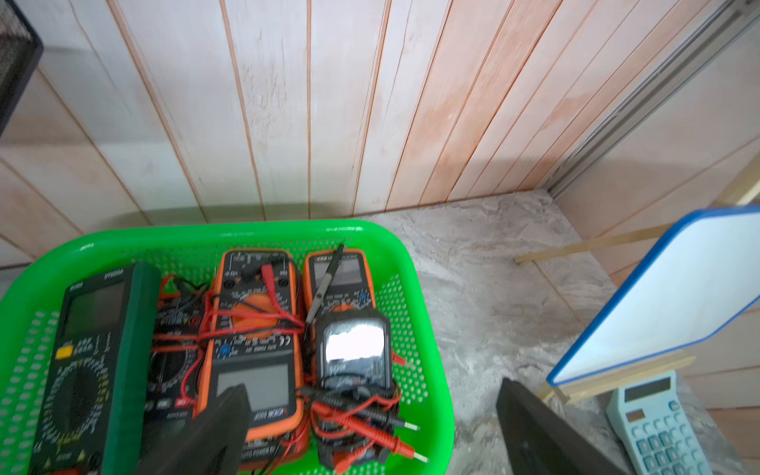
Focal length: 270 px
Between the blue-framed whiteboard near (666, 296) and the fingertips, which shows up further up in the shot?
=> the blue-framed whiteboard near (666, 296)
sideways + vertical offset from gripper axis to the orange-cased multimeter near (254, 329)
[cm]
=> 10.9 cm left, 8.9 cm down
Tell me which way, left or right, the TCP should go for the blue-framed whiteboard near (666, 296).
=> right
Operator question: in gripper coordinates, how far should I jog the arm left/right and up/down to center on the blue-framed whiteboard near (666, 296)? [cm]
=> 26.6 cm right, 6.1 cm down
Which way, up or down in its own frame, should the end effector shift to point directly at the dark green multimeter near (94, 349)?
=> down
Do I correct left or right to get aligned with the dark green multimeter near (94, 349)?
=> left
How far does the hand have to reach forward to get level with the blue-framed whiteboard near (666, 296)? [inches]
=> 5.2 in
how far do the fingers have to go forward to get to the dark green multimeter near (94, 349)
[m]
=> 0.097 m
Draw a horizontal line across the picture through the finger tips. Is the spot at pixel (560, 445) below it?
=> yes
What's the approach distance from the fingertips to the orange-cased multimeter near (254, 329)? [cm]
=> 12.3 cm
